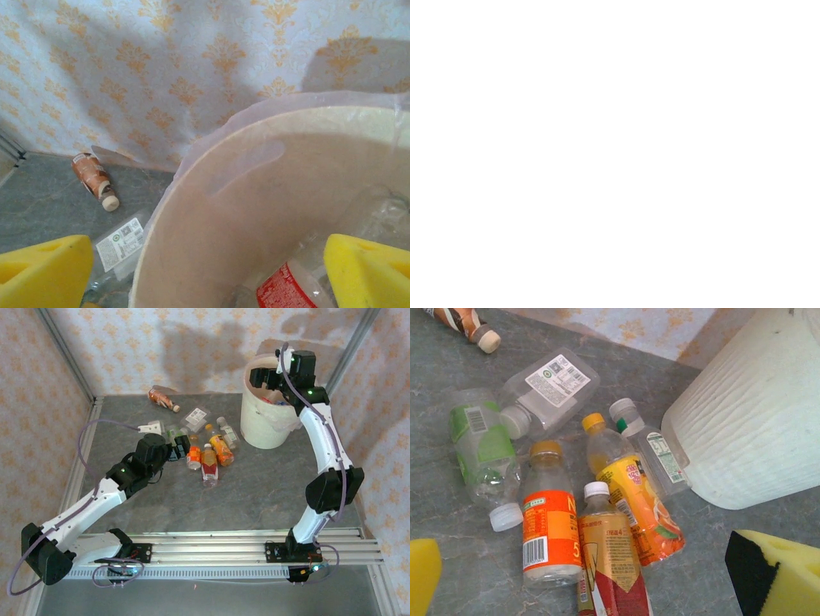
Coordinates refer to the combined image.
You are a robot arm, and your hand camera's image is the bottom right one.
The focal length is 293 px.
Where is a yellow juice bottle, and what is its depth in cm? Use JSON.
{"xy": [638, 496], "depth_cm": 35.0}
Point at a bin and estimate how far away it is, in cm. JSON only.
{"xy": [752, 422], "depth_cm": 36.3}
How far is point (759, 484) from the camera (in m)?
0.40
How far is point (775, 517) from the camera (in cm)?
51.4
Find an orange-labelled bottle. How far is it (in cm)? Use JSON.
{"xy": [548, 519], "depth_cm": 29.0}
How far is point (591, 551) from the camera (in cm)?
29.6
